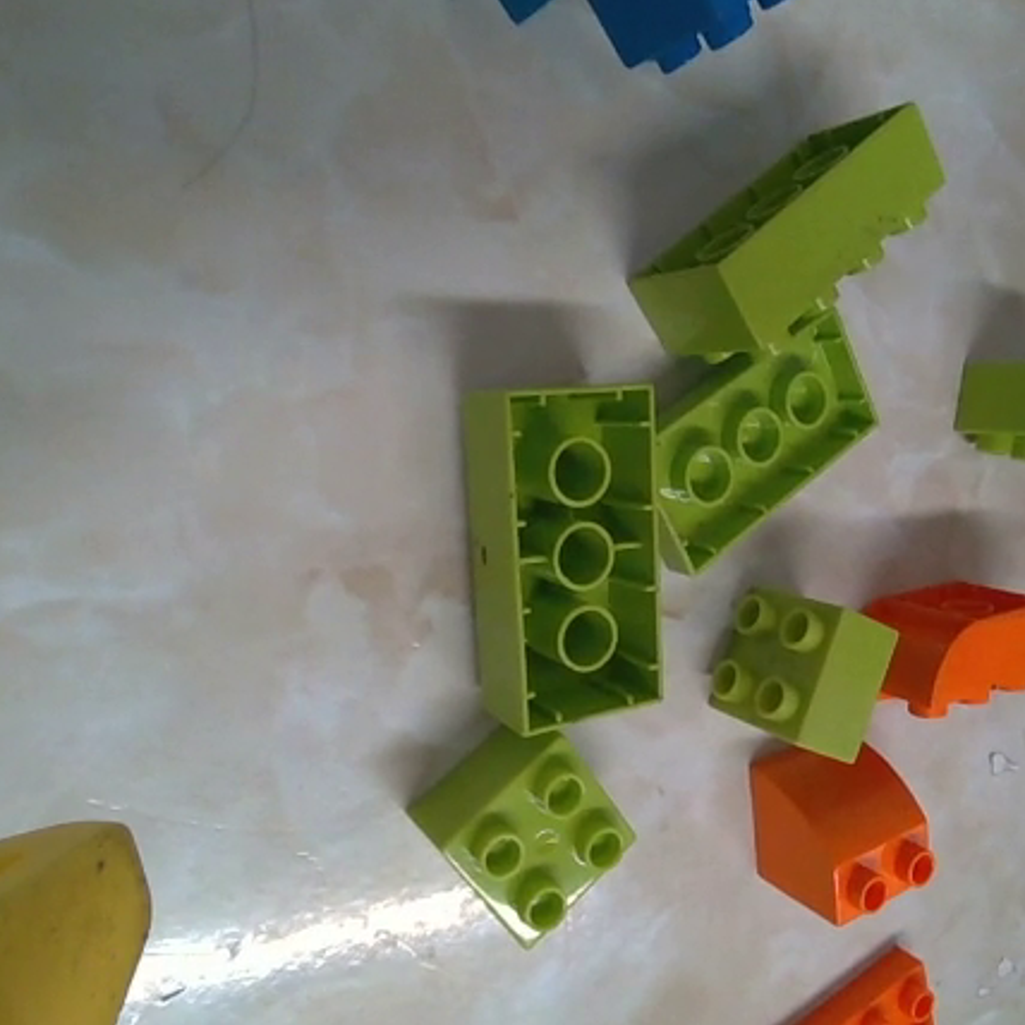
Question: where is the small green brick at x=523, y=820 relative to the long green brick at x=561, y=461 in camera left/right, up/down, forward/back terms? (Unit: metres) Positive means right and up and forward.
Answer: -0.007, -0.069, -0.001

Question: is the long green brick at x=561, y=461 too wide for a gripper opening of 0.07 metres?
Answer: No

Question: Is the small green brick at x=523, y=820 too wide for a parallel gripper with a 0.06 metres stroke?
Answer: No

